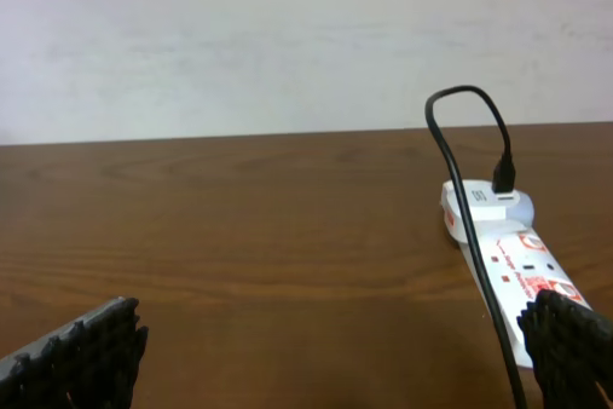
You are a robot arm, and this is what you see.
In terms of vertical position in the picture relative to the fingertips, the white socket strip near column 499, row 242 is further up.
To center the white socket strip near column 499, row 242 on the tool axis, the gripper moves 5.7 inches right and 4.1 inches down.
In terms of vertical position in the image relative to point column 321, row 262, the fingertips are further down.
